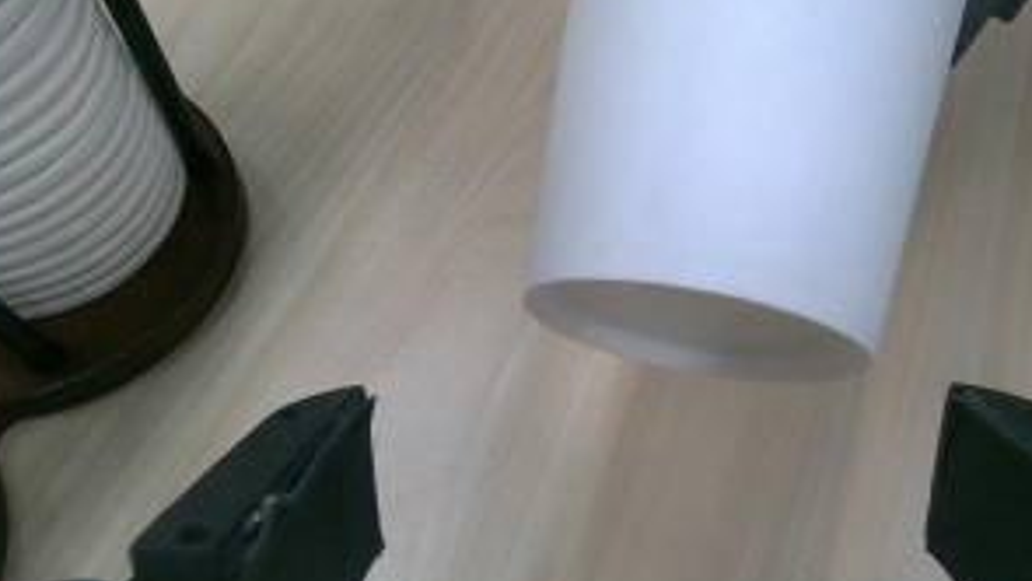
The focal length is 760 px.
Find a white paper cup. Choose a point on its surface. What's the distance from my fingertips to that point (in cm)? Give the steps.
Where the fingertips would meet: at (646, 432), depth ≈ 11.4 cm
White paper cup: at (753, 71), depth ≈ 9.4 cm
Ahead = object depth - fingertip depth = 9.4 - 11.4 = -2.0 cm
Right of the fingertips ≈ 1.2 cm
Down from the fingertips ≈ -4.6 cm
Total distance = √(ahead² + right² + down²) = √((-2.0)² + 1.2² + (-4.6)²) = 5.2 cm
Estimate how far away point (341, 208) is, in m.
0.22
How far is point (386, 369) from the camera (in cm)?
19.8
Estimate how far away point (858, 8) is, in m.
0.10
